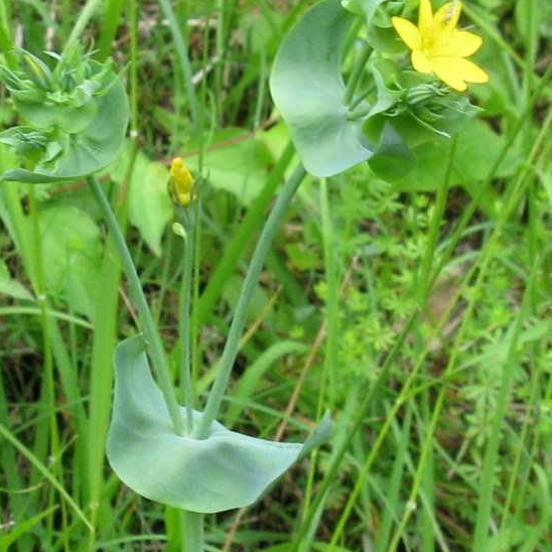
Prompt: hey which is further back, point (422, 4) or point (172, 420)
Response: point (172, 420)

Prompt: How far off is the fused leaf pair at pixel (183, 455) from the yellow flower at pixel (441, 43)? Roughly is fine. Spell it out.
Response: eleven centimetres

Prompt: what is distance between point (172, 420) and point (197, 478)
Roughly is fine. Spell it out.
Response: two centimetres

